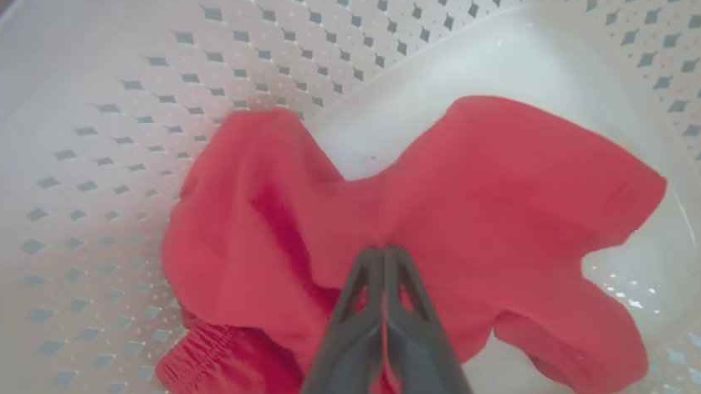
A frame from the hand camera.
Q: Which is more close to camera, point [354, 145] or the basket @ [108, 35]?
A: That would be the basket @ [108, 35].
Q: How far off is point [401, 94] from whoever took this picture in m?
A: Somewhere near 0.246 m.
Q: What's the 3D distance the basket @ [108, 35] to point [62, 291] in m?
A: approx 0.120 m
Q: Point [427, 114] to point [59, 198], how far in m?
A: I'd say 0.192 m.
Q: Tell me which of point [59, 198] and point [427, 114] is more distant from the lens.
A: Point [427, 114] lies farther out.
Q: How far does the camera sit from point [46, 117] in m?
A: Roughly 0.178 m.
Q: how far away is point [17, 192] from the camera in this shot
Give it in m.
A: It's 0.186 m away.
